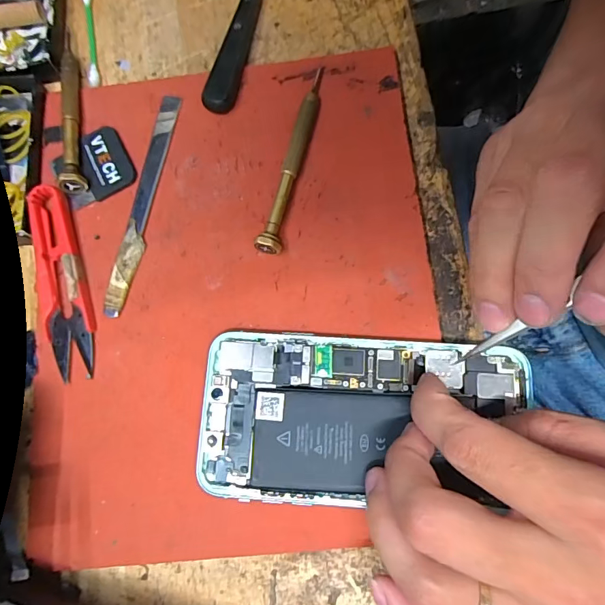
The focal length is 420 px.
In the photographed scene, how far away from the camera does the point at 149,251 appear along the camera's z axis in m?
0.22

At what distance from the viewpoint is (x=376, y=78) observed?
23.5 centimetres

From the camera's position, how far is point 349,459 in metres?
0.19

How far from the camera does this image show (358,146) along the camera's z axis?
228mm

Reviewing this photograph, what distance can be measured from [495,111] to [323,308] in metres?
0.66

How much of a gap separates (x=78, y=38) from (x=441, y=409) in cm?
29.2

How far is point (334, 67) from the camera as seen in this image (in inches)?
9.41

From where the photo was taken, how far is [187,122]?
0.24 m

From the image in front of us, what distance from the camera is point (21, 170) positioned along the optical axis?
242 millimetres

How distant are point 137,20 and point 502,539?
0.32m

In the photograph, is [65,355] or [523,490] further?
[65,355]

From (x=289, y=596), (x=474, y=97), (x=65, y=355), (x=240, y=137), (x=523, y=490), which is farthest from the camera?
(x=474, y=97)

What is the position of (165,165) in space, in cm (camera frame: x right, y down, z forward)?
(-7.5, -7.5, 23.2)

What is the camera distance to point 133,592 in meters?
0.19

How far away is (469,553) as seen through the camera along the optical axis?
0.440ft

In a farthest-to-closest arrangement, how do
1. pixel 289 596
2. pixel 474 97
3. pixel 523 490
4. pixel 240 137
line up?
pixel 474 97
pixel 240 137
pixel 289 596
pixel 523 490

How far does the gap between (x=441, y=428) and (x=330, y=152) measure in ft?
0.49

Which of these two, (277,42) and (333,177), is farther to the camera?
(277,42)

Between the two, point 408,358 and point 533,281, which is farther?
point 408,358

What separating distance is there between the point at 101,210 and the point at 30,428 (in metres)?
0.12

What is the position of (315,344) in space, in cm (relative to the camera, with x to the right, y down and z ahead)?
(0.6, 2.0, 20.3)

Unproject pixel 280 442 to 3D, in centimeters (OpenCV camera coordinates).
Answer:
(-1.0, 6.4, 19.4)

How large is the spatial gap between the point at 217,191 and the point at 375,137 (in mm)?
90
